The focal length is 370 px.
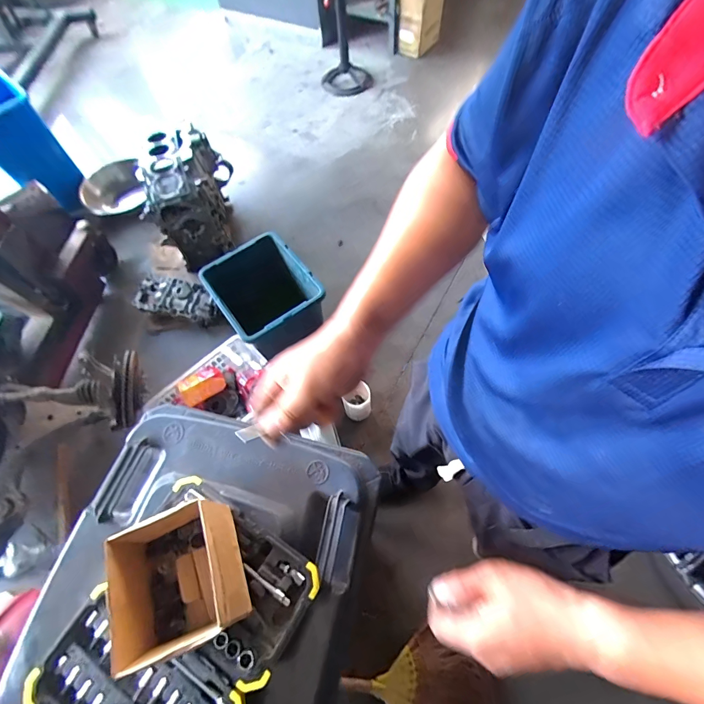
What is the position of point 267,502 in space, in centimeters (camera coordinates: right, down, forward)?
(-13.3, 23.6, 57.6)

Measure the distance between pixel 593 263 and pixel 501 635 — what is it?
299 millimetres

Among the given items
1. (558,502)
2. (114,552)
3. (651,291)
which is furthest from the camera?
(114,552)

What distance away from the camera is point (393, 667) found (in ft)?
3.443

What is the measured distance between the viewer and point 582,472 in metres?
0.264

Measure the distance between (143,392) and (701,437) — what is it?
4.956 feet

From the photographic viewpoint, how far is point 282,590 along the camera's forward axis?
19.28 inches

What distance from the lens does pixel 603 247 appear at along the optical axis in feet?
0.636

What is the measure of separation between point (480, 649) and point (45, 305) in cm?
194.6

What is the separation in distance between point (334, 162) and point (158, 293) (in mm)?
1195

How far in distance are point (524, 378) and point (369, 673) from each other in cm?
117.3

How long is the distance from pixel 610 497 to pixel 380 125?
2516 millimetres

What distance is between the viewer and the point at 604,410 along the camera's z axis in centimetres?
22.9

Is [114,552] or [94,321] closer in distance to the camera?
[114,552]

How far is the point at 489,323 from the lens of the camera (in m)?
0.324

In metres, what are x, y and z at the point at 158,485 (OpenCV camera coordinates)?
(-0.318, 0.219, 0.602)

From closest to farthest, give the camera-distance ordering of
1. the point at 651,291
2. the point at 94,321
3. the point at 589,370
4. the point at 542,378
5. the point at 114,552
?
the point at 651,291, the point at 589,370, the point at 542,378, the point at 114,552, the point at 94,321

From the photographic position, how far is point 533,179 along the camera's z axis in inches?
9.14

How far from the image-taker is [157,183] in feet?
5.089

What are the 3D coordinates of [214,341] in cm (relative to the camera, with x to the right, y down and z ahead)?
(-67.2, -5.0, 178.4)

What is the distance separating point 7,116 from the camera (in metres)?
1.858

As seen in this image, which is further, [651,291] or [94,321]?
[94,321]

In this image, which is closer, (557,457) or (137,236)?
(557,457)
